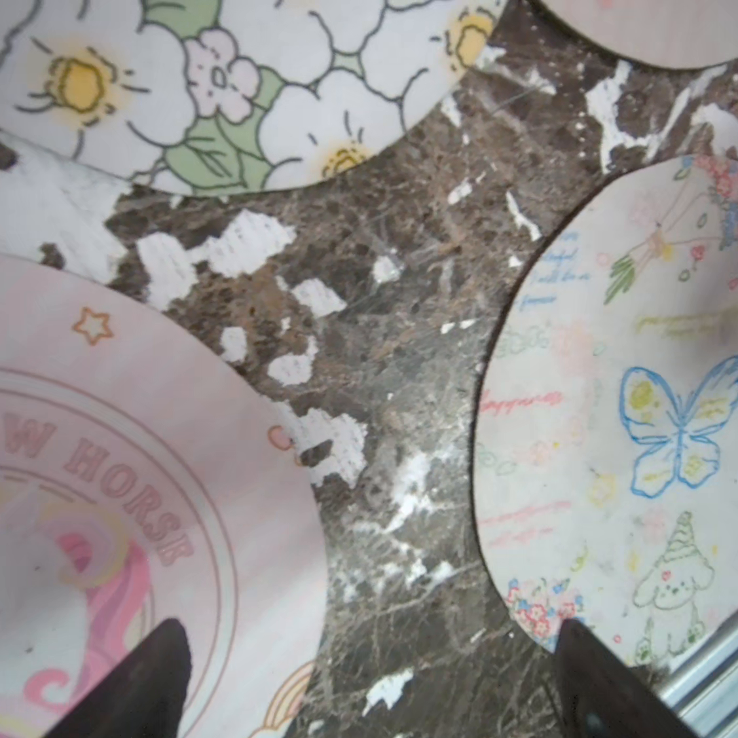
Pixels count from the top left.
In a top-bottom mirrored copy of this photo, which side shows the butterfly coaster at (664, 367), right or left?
right
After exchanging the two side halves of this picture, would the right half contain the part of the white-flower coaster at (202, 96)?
yes
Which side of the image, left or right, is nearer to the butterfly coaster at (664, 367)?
right
